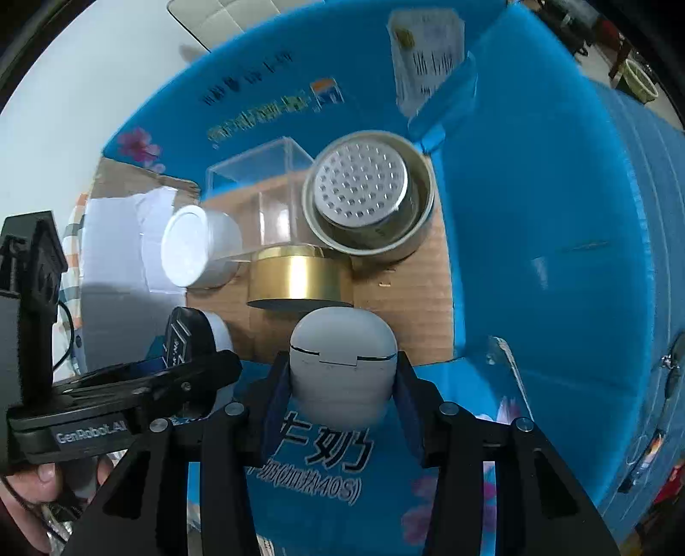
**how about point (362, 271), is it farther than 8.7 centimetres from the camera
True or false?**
True.

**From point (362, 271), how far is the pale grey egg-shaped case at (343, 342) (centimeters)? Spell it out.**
Seven centimetres.

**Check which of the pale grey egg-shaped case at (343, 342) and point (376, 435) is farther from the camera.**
Point (376, 435).

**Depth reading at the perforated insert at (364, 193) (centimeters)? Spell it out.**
Eleven centimetres.

